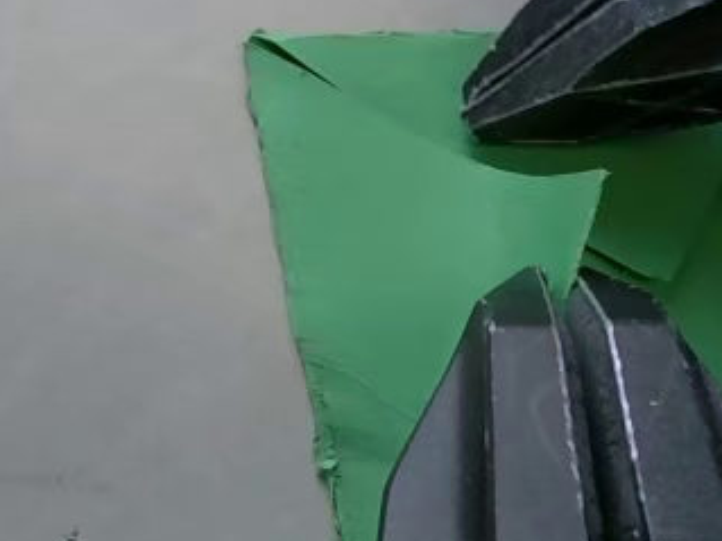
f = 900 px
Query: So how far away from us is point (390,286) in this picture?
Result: 11.7 cm
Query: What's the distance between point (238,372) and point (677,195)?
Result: 6.7 cm
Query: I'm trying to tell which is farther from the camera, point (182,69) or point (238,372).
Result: Point (182,69)
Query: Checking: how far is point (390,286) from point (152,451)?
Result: 3.5 cm
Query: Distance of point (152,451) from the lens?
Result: 10.5 cm
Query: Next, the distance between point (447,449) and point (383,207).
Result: 6.2 cm
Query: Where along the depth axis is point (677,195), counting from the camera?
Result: 12.6 cm
